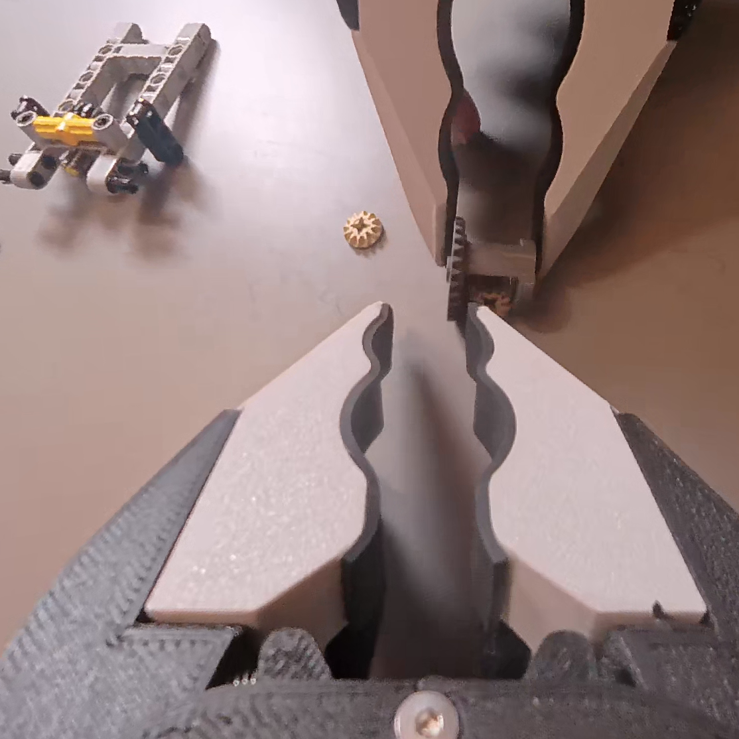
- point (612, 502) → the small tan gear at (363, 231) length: 123 mm.
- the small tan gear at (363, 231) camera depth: 174 mm.
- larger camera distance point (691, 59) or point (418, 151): Point (691, 59).
